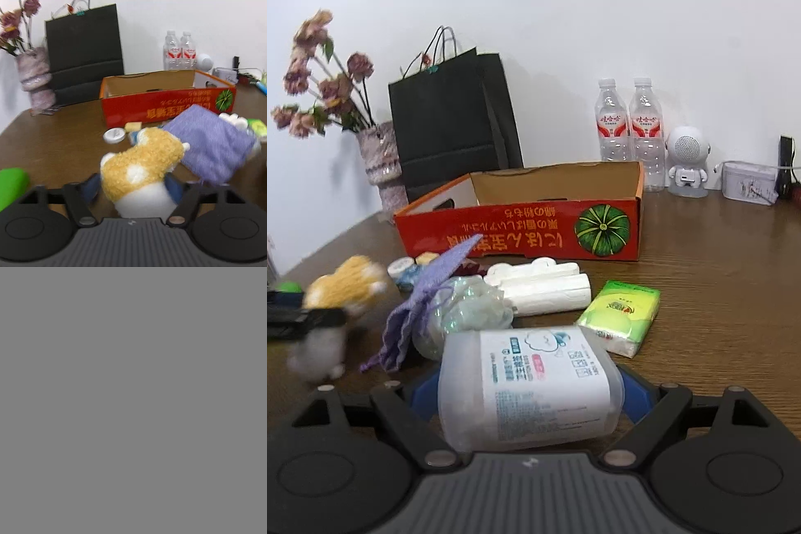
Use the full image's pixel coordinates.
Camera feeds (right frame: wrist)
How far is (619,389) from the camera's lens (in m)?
0.103

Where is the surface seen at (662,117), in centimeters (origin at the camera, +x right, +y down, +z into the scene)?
(25.2, -30.1, 51.4)

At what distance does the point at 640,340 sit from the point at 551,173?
394mm

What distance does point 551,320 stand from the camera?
0.256m

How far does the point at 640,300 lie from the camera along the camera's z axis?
227 millimetres

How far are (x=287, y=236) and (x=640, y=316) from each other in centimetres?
164.3

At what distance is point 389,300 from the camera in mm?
331

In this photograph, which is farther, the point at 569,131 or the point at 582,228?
the point at 569,131

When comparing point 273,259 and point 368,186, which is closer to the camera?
point 368,186

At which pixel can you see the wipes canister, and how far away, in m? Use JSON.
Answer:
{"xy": [532, 386], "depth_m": 0.100}

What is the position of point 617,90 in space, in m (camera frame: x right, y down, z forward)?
(0.162, -0.351, 0.514)

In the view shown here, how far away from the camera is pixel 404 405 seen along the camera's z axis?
0.236ft

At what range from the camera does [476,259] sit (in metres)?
0.380

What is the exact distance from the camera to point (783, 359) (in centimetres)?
16.4

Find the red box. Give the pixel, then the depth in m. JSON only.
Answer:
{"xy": [524, 229], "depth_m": 0.342}

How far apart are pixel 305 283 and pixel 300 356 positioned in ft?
1.125

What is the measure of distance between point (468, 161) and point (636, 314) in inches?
18.95

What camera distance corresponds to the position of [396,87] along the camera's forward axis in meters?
0.541

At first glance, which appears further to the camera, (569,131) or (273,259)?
(273,259)
